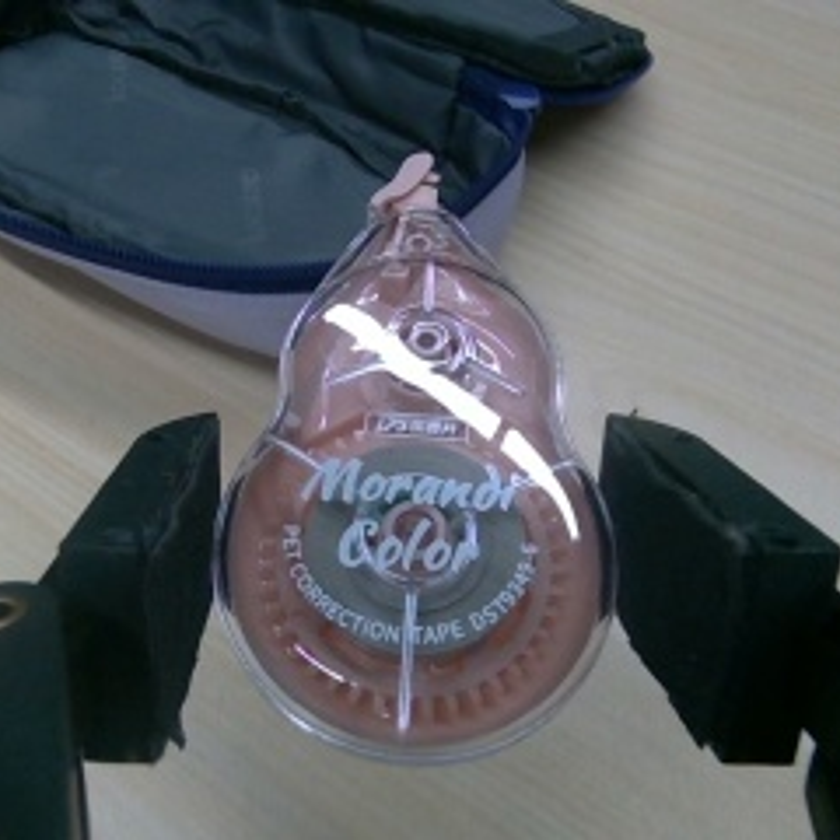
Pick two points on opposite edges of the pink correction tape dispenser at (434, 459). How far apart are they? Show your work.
Physical size ≈ 4.3 cm
Edge pixels: (223, 530), (562, 417)
Size in pixels = √((562 - 223)² + (530 - 417)²) = 357 px
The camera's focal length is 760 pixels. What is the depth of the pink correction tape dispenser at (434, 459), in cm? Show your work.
Distance = focal length · physical size / size in pixels = 760 · 4.3 / 357 = 9.2 cm
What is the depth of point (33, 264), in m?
0.249
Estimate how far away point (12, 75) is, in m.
0.284
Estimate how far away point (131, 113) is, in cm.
27.6
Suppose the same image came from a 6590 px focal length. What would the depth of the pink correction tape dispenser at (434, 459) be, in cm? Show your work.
Distance = focal length · physical size / size in pixels = 6590 · 4.3 / 357 = 79.4 cm
